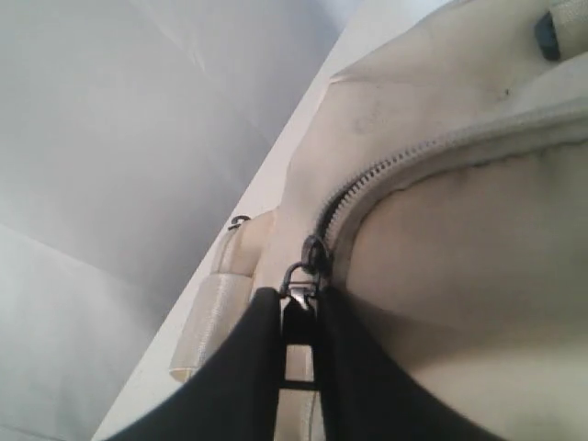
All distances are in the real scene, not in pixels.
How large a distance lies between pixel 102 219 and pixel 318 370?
1.376 ft

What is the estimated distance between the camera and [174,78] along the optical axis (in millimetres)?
514

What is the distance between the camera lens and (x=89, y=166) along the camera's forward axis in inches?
17.95

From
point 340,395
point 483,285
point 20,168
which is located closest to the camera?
point 340,395

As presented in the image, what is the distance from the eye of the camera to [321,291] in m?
0.11

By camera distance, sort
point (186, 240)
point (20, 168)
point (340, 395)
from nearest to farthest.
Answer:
point (340, 395) → point (20, 168) → point (186, 240)

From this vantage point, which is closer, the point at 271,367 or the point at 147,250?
the point at 271,367

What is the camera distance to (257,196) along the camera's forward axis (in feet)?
1.67

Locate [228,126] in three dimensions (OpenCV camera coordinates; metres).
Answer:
(-0.082, -0.095, 0.579)

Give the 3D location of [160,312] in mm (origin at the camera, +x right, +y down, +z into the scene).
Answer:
(-159, 135, 546)

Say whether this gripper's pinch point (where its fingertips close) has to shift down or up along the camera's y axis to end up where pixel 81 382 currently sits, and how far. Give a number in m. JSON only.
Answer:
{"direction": "down", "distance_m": 0.167}

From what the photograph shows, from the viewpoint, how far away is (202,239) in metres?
0.57

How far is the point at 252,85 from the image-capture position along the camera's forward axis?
60.1 centimetres

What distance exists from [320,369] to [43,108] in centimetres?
41.1

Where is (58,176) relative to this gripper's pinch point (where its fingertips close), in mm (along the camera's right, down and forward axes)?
(-226, -54, 317)

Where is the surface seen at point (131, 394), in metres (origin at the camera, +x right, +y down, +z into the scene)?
(-0.154, 0.186, 0.438)

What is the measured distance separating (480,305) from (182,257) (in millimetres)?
472

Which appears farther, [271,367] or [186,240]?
[186,240]

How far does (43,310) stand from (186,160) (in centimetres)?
21.5

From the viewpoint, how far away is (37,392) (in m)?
0.47

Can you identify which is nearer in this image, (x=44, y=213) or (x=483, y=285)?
(x=483, y=285)

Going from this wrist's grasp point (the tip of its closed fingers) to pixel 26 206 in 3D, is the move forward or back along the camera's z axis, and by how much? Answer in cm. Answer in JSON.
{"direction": "forward", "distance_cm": 30.1}

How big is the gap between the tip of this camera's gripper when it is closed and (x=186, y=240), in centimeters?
45.3

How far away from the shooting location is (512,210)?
0.12 meters

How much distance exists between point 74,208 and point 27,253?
5.8 cm

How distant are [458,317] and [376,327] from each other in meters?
0.02

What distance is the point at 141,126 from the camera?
49.2cm
